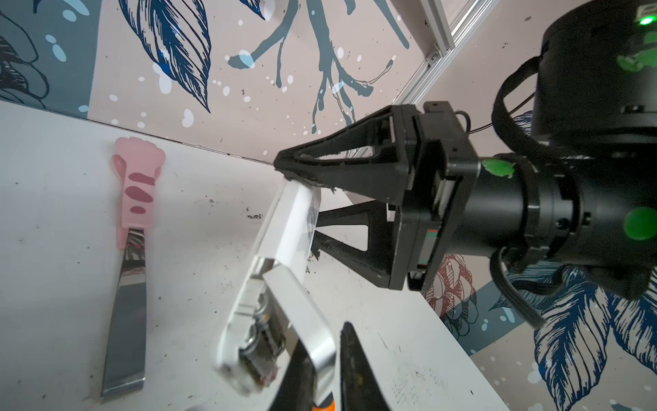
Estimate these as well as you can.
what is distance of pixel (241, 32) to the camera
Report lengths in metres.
0.350 metres.
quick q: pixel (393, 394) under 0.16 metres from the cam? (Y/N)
N.
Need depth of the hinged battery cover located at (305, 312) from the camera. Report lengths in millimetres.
81 millimetres.
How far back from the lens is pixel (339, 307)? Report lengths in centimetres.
32.3 centimetres.
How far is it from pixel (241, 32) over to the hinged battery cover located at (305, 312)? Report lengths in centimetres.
40.3 centimetres.
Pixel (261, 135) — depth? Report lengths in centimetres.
48.3 centimetres.
